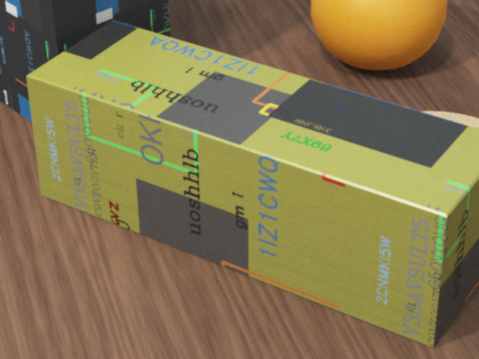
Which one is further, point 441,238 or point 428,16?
point 428,16

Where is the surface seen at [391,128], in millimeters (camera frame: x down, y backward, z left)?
(-22, -517, -65)

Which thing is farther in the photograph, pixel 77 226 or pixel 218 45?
pixel 218 45

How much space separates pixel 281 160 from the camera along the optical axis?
19.61 inches

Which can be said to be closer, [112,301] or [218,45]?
[112,301]

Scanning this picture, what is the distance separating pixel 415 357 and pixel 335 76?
0.765ft

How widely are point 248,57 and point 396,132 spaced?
0.213 meters

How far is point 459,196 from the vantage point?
47.5 cm

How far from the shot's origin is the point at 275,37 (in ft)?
2.401

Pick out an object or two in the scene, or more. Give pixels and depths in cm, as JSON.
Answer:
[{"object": "box", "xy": [266, 174], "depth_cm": 50.6}]

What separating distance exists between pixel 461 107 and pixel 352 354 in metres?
0.209

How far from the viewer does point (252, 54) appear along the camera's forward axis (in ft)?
2.341

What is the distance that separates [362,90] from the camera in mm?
679

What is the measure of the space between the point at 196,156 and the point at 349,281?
0.085 meters

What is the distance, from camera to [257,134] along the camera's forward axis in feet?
1.687

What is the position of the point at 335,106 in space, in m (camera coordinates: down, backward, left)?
(-0.032, -0.532, -0.042)

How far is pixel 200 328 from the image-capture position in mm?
516

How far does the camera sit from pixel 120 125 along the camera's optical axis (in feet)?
1.772
